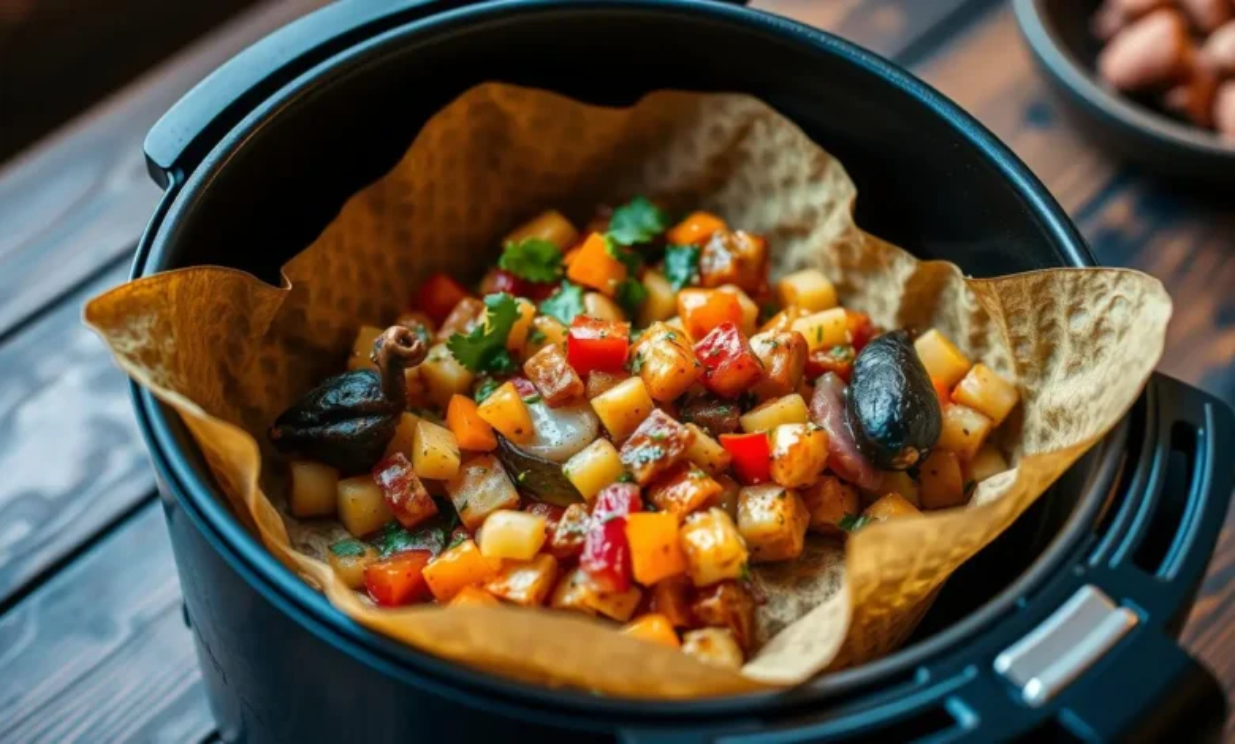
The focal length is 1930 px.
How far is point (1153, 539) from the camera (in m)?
0.409
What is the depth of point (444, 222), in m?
0.534
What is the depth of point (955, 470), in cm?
48.0
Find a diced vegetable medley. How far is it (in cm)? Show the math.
Pixel: (632, 426)
Endpoints: (277, 445), (1018, 394)
Size in pixels = sqrt((1018 - 277)**2 + (445 - 394)**2) = 743 px
True size ~ 18.2 cm
Distance = focal length * true size / size in pixels = 1930 * 18.2 / 743 = 47.3 cm
